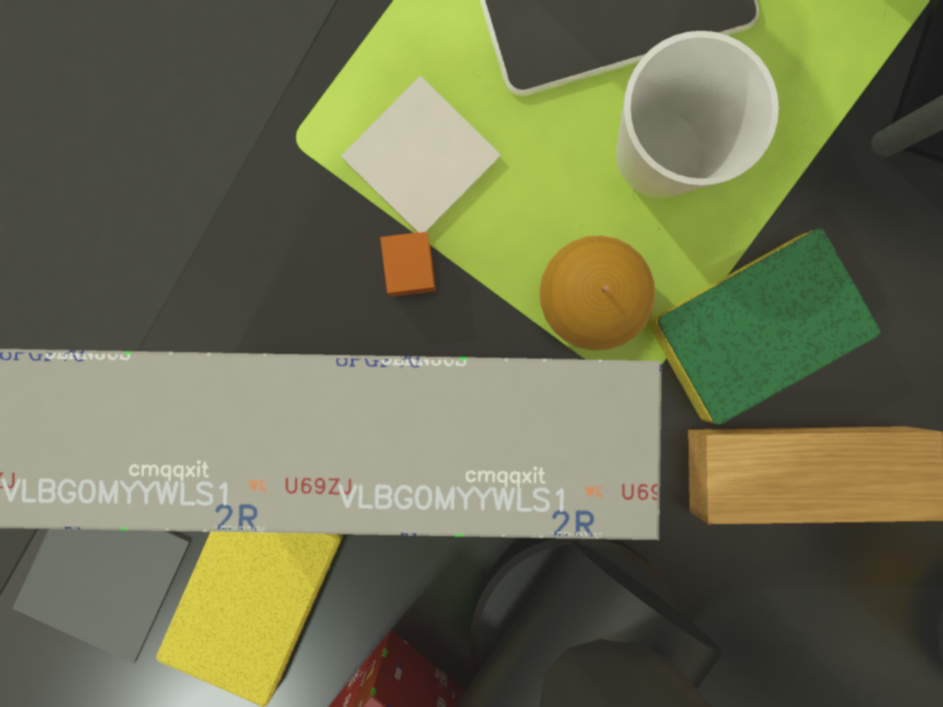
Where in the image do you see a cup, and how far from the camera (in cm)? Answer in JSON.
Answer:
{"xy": [694, 114], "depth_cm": 59.8}

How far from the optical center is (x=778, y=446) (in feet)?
1.866

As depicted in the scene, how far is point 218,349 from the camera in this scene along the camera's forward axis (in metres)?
0.617

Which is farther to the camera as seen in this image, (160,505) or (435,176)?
(435,176)

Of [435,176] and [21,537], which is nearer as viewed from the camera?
[435,176]

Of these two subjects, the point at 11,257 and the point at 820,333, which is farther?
the point at 11,257

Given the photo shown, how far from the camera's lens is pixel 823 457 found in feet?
1.866

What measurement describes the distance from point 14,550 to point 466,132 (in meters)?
1.233

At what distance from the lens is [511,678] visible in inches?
19.60

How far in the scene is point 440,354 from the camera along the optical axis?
2.023ft

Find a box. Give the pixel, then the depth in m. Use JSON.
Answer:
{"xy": [330, 444], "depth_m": 0.306}

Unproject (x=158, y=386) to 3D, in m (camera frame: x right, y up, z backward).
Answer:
(-0.091, -0.010, -0.306)

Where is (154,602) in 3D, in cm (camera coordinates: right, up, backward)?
(-18.5, -14.5, -61.0)

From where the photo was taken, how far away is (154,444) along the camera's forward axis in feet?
1.004

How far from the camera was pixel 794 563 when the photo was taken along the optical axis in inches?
24.23

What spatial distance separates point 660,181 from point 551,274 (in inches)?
3.10

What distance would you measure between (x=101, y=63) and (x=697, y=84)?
1.237 m

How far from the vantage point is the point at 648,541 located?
615 mm

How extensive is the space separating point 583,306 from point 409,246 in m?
0.104
